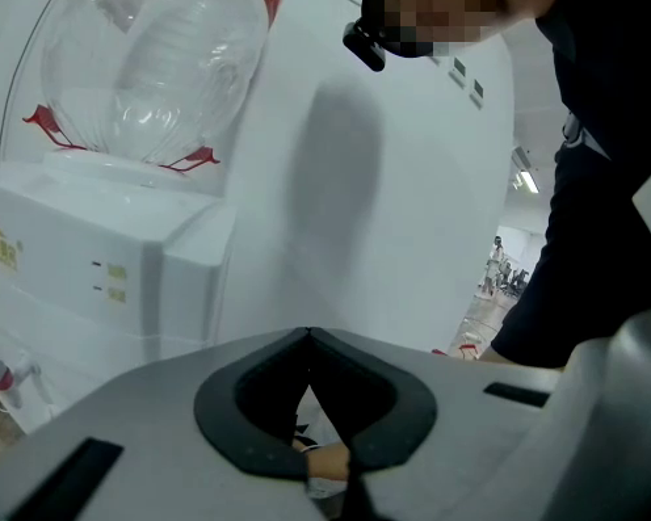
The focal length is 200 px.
For this image, is the camera closer to the spot at (444, 240) or not, when compared with the spot at (402, 88)?
No

Give me the range from the camera to the spot at (416, 230).
20.7 inches

Is the separation between the spot at (303, 301) and the camera under 11 inches?
No

For this image, determine the depth of the spot at (217, 76).
8.0 inches

Judge whether the spot at (487, 205) lies more than 20 inches away from the camera.
Yes

Report the depth value at the spot at (349, 202).
16.6 inches

distance from the spot at (402, 88) to the spot at (444, 240)?
18.2 inches

Using depth, how far is the spot at (303, 301) from the spot at (349, 202)?
9.8 inches

